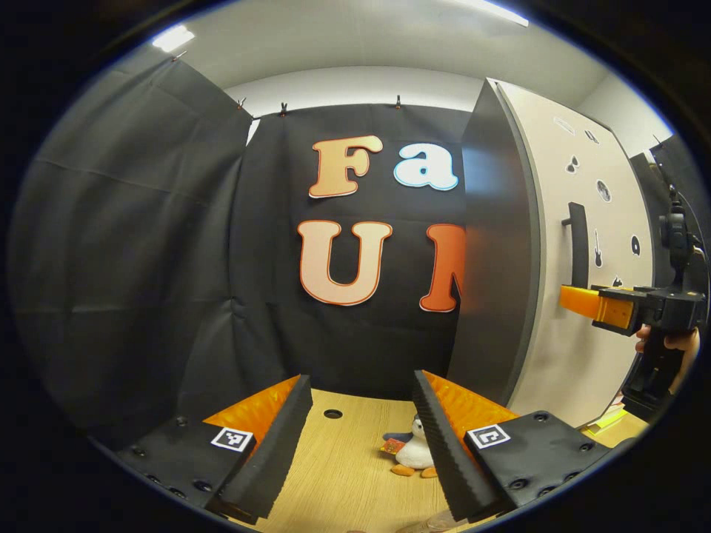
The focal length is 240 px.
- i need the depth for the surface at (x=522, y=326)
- Maybe 23.5 cm.
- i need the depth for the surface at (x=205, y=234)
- Maybe 64.8 cm.
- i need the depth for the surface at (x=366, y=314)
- Maybe 69.3 cm.
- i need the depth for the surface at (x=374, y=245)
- Maybe 70.3 cm.
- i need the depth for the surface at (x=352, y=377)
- Maybe 69.1 cm.
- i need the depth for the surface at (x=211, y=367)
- Maybe 60.6 cm.
